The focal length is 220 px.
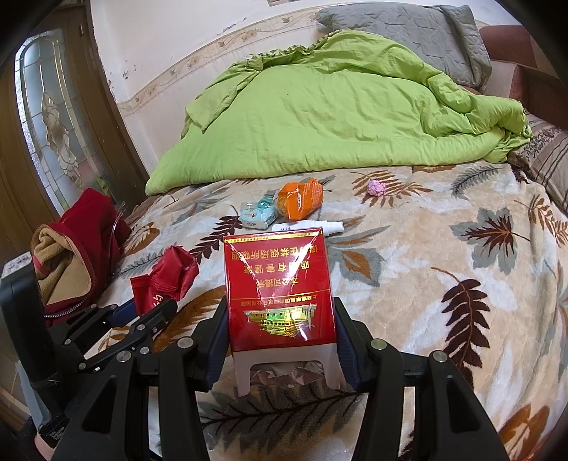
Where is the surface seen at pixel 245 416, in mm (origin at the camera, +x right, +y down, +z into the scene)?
(-29, 142, 138)

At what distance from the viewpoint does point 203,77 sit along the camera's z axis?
730mm

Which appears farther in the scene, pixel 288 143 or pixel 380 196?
pixel 288 143

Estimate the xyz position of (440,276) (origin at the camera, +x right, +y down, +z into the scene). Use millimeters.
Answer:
(171, 33, 186)

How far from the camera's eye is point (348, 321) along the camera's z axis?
0.095 metres

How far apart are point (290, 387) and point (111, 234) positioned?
0.475 meters

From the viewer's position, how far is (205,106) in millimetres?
590

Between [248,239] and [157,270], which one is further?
[157,270]

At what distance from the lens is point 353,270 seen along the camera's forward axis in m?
0.237

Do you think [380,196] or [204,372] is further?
[380,196]

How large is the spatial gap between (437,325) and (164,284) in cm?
24.9

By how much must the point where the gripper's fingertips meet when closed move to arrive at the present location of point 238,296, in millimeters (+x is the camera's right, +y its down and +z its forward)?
(-22, -11, -24)

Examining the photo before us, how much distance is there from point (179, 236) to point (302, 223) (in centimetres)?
26.0

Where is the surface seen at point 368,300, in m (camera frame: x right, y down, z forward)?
(0.087, 0.055, 0.198)

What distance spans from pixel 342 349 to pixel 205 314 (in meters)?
0.197

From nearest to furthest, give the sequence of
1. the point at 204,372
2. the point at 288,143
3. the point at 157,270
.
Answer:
the point at 204,372 → the point at 157,270 → the point at 288,143

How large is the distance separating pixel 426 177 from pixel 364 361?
16.34 inches

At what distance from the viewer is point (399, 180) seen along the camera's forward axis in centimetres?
35.7

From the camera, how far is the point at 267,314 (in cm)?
10.2

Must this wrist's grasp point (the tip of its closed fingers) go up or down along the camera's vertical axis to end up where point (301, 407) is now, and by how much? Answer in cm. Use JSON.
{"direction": "down", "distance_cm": 9.1}

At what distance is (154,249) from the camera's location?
416 millimetres

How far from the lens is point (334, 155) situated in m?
0.451

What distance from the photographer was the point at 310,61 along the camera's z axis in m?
0.578

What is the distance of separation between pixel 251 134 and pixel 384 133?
343 mm

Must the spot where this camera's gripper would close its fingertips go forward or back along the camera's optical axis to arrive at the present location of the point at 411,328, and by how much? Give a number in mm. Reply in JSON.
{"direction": "forward", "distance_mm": 28}

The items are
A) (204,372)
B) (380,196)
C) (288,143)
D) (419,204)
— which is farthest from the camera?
(288,143)

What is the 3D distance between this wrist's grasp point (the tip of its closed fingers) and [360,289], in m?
0.118
